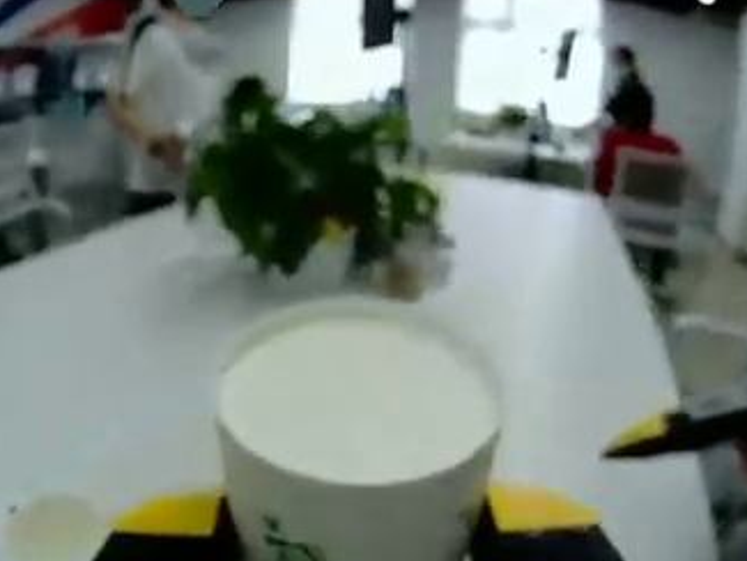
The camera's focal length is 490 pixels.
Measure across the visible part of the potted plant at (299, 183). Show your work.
Real size ~ 39.6 cm
Edge pixels: (192, 156), (437, 218)
Size in the image = sqrt((437 - 192)**2 + (218 - 156)**2) = 253 px
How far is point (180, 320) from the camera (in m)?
0.691
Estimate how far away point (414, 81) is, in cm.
521.6
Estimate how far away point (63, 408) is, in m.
0.478
